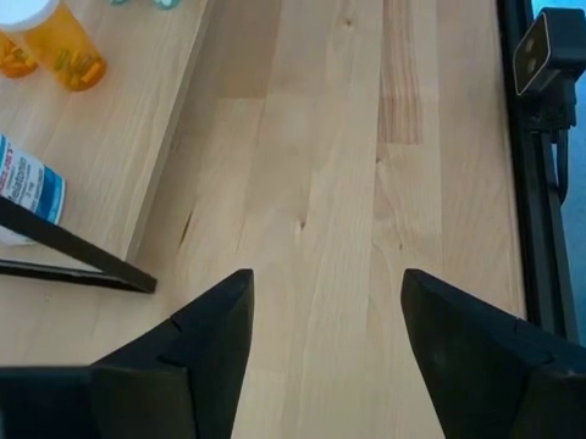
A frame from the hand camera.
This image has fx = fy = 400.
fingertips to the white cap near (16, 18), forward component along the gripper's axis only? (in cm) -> 17.9
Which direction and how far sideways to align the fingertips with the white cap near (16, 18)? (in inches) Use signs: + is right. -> -7.3
